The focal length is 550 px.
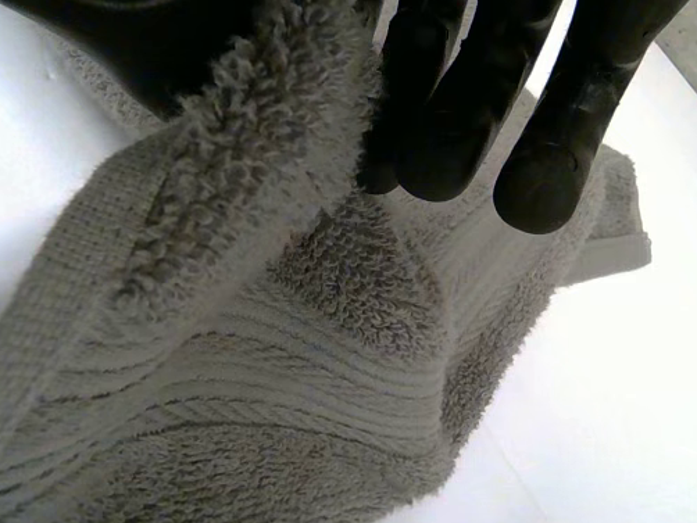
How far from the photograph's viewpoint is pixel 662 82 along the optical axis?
1.771ft

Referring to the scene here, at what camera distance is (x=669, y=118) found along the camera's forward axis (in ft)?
1.65

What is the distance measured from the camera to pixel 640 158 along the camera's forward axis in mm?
434

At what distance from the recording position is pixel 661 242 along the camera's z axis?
38.5 cm
